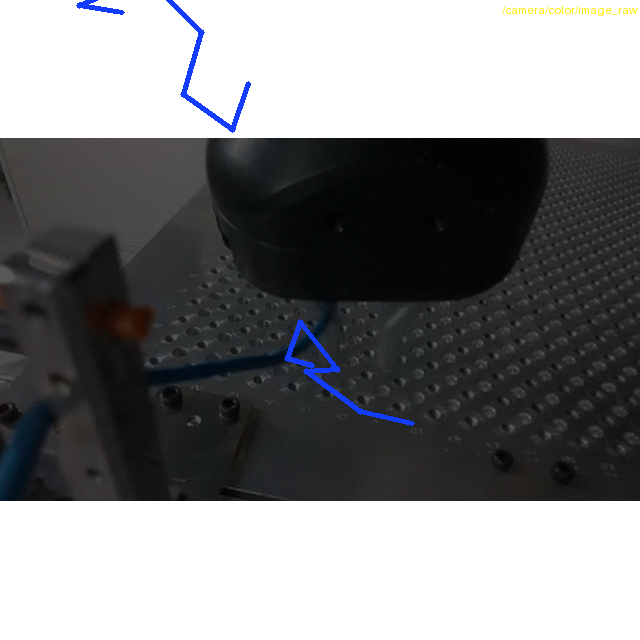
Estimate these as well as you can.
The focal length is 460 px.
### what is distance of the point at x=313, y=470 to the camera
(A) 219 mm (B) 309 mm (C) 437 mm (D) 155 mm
(A) 219 mm

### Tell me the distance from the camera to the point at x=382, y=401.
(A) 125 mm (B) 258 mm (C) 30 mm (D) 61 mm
(B) 258 mm

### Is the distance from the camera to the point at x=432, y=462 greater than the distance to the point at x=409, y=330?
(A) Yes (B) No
(B) No

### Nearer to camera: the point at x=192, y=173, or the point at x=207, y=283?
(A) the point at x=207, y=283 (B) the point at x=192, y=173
(A) the point at x=207, y=283

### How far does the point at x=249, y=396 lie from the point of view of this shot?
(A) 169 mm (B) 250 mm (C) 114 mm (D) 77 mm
(B) 250 mm

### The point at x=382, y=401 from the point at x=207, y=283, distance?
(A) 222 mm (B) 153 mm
(B) 153 mm

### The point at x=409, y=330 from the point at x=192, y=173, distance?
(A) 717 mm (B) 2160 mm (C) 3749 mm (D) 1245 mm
(D) 1245 mm

